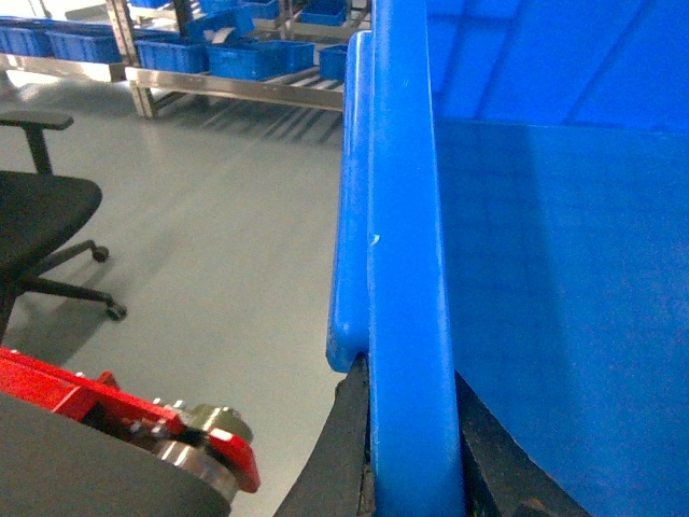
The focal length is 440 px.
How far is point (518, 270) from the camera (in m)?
0.268
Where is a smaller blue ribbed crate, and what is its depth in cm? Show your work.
Position in the image: (170, 54)
Opposite edges: (139, 54), (206, 54)
Apparent size = 206 - 139 = 67 px
Real size ≈ 39.8 cm
Distance = focal length * real size / apparent size = 440 * 39.8 / 67 = 261.4 cm
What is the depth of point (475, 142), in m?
0.303
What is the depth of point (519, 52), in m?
0.262
